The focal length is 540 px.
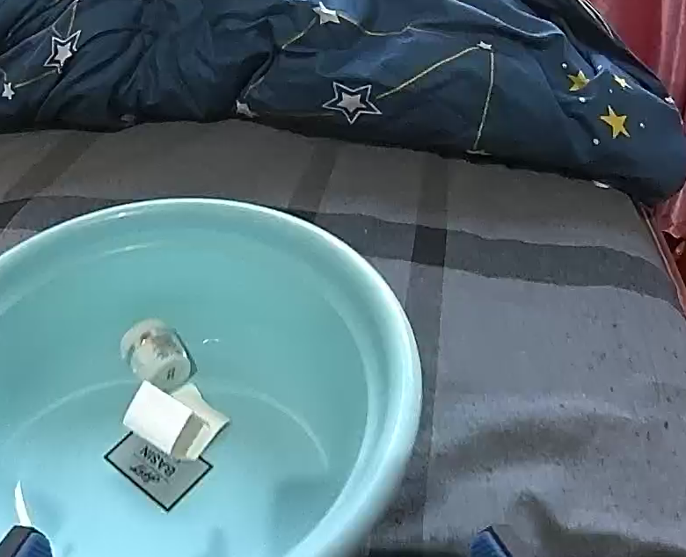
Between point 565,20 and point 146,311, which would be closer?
point 146,311

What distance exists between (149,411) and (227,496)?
0.213 feet

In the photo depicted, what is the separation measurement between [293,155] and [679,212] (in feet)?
2.76

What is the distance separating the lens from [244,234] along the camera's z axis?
12.75 inches

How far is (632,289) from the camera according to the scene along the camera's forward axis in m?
0.42

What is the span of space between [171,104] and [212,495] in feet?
1.56

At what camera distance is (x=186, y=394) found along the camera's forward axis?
0.32 m

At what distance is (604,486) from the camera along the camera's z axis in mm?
283

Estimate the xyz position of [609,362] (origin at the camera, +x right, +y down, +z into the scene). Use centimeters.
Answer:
(19.6, 5.2, 35.7)

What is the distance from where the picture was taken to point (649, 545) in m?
0.24

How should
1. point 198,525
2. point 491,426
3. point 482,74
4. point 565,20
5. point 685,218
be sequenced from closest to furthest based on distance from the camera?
1. point 198,525
2. point 491,426
3. point 482,74
4. point 565,20
5. point 685,218

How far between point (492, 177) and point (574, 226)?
0.350ft

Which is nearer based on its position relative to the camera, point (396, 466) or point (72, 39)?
point (396, 466)

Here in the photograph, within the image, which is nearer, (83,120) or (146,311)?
(146,311)

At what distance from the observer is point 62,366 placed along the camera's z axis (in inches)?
12.39

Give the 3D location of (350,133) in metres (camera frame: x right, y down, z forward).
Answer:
(0.011, -0.156, 0.567)

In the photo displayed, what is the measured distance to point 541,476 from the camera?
0.29 meters

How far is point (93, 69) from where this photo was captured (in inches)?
21.04

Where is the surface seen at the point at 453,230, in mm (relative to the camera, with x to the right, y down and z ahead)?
(98, -44, 475)

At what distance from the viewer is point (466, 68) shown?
50.1 centimetres

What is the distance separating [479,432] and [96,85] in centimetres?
53.0

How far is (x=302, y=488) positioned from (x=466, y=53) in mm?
437

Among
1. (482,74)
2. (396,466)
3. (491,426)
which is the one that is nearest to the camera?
(396,466)
